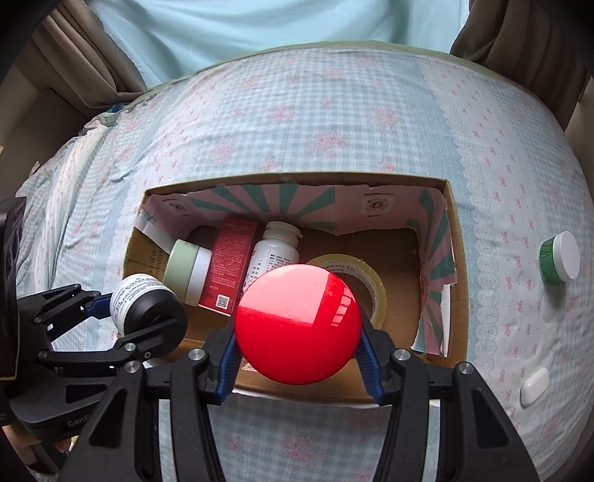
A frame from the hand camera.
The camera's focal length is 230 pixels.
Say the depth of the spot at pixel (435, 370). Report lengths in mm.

66 mm.

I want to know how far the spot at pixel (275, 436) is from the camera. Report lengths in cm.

20.4 cm.

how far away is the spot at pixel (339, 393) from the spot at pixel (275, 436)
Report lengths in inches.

6.0 in.

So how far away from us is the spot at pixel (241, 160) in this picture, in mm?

319 mm.

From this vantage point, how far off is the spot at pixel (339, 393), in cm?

13.1 cm.

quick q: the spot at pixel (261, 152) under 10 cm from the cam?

No.

